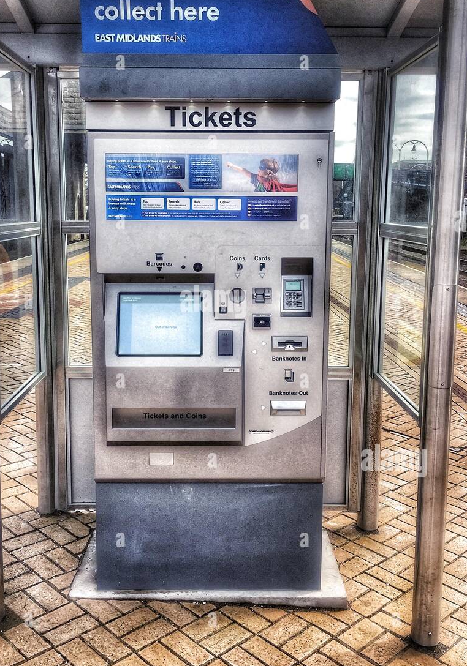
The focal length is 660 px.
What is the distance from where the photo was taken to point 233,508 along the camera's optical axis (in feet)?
11.3

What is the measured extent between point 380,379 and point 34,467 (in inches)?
116

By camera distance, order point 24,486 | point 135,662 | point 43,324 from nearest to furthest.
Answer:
1. point 135,662
2. point 43,324
3. point 24,486

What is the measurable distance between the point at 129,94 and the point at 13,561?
8.91 ft

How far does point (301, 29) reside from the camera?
313cm

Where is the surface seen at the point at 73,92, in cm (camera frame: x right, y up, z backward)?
(-99, 150, -406)

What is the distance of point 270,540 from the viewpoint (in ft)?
11.4

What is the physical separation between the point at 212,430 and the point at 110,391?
1.82 ft

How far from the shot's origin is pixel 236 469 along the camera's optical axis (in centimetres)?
343

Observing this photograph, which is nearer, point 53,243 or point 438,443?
point 438,443

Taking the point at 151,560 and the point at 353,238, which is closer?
the point at 151,560

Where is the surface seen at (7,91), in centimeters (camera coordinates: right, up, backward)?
(-127, 136, -366)

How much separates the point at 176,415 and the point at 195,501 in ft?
1.59

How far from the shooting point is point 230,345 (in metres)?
3.25

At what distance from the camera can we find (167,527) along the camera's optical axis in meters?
3.46

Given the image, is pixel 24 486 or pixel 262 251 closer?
pixel 262 251

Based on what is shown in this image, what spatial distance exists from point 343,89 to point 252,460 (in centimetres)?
232

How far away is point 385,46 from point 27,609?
12.1 feet

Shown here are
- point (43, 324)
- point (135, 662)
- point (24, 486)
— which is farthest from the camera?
point (24, 486)

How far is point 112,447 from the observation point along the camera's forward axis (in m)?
3.39

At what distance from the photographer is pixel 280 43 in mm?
3134

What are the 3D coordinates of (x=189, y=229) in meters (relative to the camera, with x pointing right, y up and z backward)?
(-0.22, 0.51, -3.25)

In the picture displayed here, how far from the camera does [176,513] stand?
3449mm
